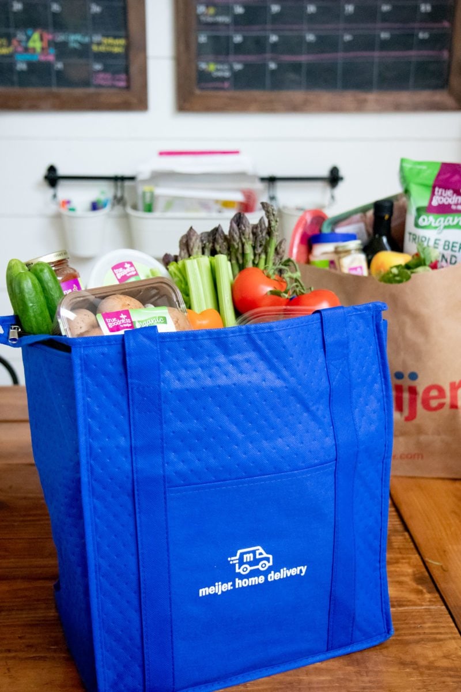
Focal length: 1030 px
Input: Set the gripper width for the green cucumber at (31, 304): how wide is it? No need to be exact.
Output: 3 cm
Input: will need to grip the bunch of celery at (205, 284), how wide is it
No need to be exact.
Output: 7 cm
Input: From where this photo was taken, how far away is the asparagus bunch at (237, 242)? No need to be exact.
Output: 129 cm
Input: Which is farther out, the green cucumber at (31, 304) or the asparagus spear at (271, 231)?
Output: the asparagus spear
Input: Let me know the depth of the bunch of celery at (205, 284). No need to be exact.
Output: 124 cm
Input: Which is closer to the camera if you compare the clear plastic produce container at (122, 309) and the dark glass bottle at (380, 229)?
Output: the clear plastic produce container
